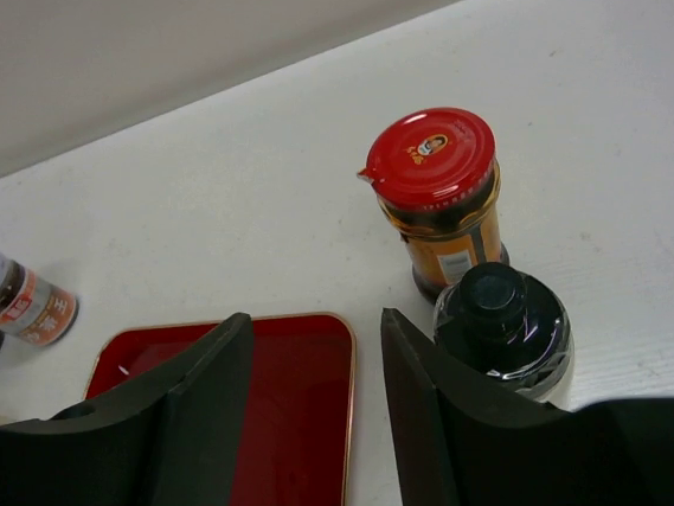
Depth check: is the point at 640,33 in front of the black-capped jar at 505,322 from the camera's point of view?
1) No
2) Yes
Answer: 1
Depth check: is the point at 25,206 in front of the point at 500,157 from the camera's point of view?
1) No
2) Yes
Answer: 1
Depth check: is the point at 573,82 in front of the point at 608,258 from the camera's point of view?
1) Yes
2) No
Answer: 2
